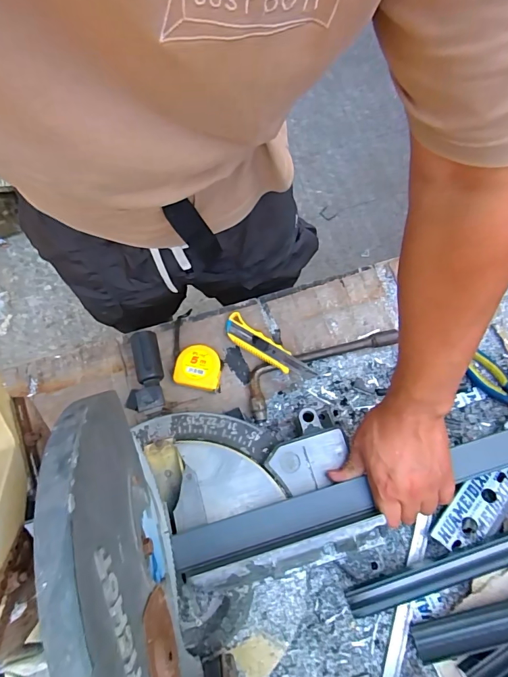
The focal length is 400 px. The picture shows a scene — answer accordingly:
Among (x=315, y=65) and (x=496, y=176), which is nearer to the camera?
(x=315, y=65)

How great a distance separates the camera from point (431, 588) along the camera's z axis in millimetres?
532

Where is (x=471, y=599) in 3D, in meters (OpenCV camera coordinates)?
(0.283, 0.339, 0.518)

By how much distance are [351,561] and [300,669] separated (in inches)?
5.49

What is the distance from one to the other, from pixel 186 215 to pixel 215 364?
0.251 meters

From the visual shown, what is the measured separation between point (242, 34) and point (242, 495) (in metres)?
0.455

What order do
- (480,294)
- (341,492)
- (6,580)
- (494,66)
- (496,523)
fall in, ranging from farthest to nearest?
1. (496,523)
2. (341,492)
3. (480,294)
4. (6,580)
5. (494,66)

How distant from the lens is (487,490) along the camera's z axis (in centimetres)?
55.6

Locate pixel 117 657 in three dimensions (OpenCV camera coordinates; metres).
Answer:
(-0.080, 0.186, 0.233)

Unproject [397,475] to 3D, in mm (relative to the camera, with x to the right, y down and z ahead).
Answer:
(159, 151, 441)

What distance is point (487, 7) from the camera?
0.189m

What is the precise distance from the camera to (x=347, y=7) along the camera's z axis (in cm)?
19.3

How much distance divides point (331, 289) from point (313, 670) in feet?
1.720

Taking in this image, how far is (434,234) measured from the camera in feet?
1.058

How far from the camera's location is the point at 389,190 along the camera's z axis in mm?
1640

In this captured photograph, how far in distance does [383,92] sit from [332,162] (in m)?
0.534

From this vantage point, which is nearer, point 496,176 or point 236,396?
point 496,176

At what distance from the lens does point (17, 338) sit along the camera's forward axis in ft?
4.685

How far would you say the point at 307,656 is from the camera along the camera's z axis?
493 mm

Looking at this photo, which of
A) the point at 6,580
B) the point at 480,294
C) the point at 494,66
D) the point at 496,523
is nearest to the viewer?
the point at 494,66

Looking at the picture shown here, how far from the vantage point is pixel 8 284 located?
1.499 metres

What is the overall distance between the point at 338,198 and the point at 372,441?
1.285 m
